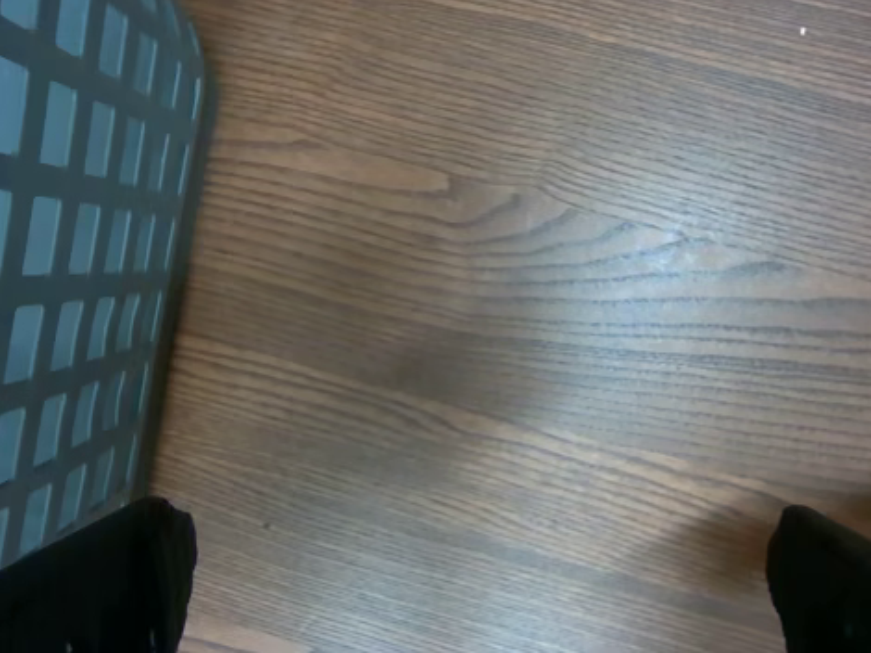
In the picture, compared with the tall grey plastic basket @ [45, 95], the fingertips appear lower.
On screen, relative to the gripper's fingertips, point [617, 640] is lower.
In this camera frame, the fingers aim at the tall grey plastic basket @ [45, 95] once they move up.
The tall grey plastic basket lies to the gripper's left.
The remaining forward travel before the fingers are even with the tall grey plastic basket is 5.1 inches.
